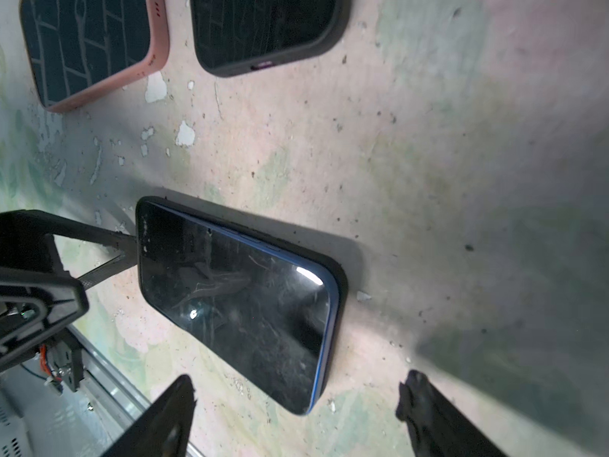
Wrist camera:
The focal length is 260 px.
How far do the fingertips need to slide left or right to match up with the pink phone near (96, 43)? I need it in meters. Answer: 0.118m left
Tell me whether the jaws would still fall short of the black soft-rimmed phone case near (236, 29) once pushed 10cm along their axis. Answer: No
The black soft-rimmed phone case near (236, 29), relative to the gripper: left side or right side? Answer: Left
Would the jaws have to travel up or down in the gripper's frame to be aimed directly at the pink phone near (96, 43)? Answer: Up
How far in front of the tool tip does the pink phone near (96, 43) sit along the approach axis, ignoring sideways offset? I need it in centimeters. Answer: Around 13.0cm
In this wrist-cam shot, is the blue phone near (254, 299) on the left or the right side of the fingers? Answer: Left
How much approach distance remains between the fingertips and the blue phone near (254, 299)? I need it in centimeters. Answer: Around 4.1cm
